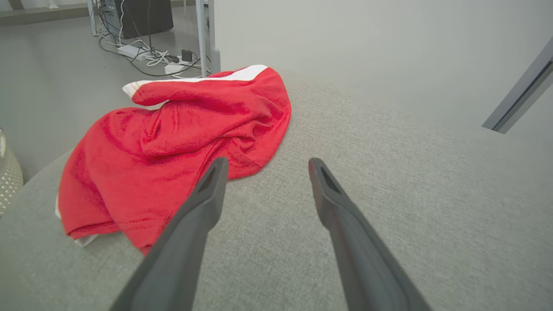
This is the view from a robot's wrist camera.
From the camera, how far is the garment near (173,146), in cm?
18.4
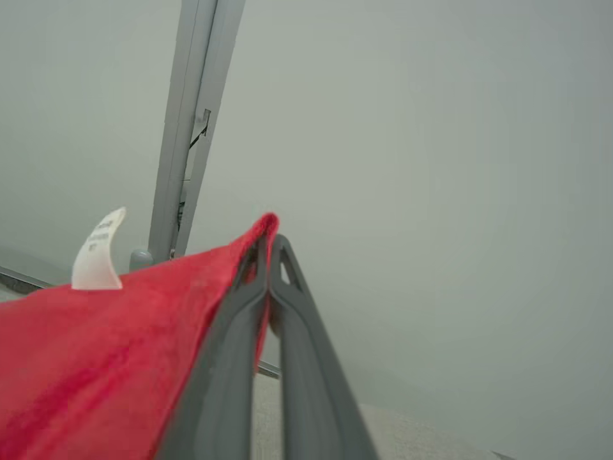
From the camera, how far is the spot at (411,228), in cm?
45.8
